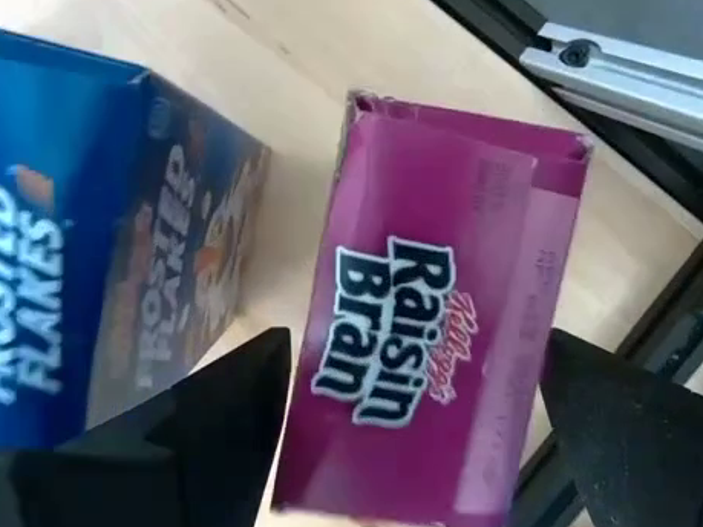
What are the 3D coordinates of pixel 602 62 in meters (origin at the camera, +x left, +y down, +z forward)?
(-0.091, -0.073, 0.176)

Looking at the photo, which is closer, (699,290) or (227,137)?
(227,137)

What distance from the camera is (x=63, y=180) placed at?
74mm

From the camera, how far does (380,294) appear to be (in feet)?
0.257

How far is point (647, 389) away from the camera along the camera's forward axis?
0.073 meters

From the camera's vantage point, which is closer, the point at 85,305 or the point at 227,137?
the point at 85,305

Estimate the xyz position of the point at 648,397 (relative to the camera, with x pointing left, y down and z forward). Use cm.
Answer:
(-4.4, 2.0, 7.1)

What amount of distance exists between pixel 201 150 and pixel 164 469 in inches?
2.91

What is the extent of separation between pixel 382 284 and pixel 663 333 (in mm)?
167

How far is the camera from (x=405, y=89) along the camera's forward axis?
19.2 centimetres

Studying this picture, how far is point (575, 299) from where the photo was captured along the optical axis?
0.662 feet

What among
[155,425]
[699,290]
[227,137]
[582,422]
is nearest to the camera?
[155,425]

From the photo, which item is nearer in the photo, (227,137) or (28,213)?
(28,213)

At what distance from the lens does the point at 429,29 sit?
190mm

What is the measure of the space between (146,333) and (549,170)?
3.17 inches

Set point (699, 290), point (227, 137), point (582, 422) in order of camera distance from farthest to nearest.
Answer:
point (699, 290)
point (227, 137)
point (582, 422)

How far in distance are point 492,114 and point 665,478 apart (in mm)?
156

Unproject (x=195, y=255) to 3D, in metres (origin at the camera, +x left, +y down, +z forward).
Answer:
(0.038, -0.002, 0.123)

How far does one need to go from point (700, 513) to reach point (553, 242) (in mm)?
41

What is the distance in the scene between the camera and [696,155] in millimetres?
194

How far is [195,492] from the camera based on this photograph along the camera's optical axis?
63 millimetres

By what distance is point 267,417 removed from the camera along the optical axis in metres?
0.089
